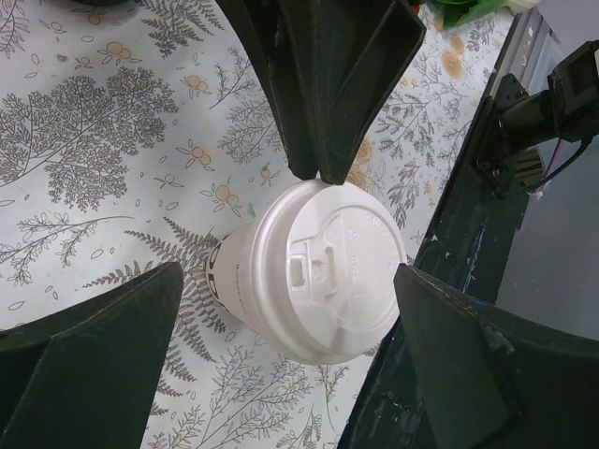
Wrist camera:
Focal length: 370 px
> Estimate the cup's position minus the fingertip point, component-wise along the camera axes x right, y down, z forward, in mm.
(7, 1, 3)
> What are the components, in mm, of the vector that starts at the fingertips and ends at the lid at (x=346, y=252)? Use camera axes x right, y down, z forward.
(26, -7, 16)
